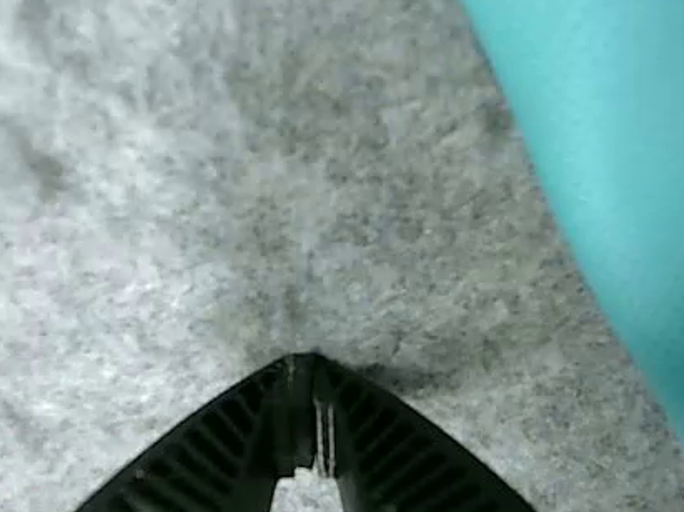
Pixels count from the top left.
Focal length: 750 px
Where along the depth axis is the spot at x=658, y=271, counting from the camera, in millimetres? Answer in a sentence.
The camera sees the spot at x=658, y=271 at a depth of 118 mm.

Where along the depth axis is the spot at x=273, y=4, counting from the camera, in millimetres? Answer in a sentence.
The camera sees the spot at x=273, y=4 at a depth of 105 mm.

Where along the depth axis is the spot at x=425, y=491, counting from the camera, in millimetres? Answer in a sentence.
The camera sees the spot at x=425, y=491 at a depth of 95 mm.

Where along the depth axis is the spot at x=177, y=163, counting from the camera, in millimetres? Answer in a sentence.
The camera sees the spot at x=177, y=163 at a depth of 118 mm.

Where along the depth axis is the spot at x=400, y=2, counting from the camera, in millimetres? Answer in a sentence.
The camera sees the spot at x=400, y=2 at a depth of 105 mm.

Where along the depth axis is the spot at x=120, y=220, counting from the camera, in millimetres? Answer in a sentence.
The camera sees the spot at x=120, y=220 at a depth of 123 mm.

